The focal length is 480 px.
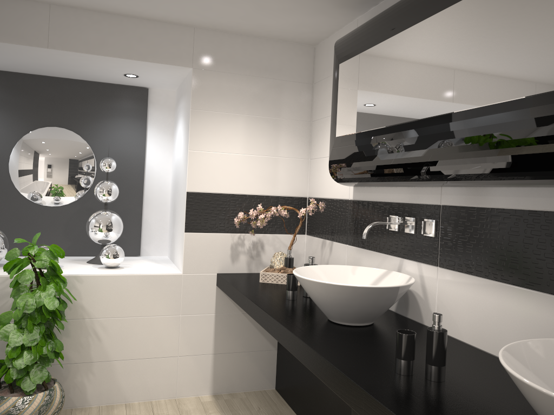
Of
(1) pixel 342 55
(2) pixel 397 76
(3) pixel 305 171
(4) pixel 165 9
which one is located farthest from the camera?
(3) pixel 305 171

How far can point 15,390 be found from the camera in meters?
2.63

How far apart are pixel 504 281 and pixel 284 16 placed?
2.04m

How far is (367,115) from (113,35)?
181 cm

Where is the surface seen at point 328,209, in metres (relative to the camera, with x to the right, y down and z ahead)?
(0.34, 0.12, 3.22)

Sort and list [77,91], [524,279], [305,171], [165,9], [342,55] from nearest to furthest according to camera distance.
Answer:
[524,279] → [342,55] → [165,9] → [305,171] → [77,91]

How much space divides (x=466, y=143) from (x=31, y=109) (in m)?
3.26

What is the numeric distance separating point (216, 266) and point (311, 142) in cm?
113

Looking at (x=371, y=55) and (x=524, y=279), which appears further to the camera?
(x=371, y=55)

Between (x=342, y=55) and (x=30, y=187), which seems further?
(x=30, y=187)

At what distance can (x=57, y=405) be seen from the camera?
2661 millimetres

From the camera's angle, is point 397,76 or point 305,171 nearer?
point 397,76

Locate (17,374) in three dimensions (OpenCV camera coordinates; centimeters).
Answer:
(-140, 99, 258)

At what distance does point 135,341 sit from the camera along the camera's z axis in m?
3.15

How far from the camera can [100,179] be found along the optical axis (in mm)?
3838

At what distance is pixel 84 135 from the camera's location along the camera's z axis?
3.79 m

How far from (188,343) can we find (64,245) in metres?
1.32

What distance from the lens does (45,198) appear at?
12.1 feet

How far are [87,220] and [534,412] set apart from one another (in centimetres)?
335

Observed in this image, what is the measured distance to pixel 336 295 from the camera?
201 cm

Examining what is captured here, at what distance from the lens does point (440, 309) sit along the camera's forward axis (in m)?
2.11

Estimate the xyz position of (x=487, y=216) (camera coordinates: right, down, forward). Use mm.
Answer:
(823, 97, 1878)

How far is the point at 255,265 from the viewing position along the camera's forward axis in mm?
3421
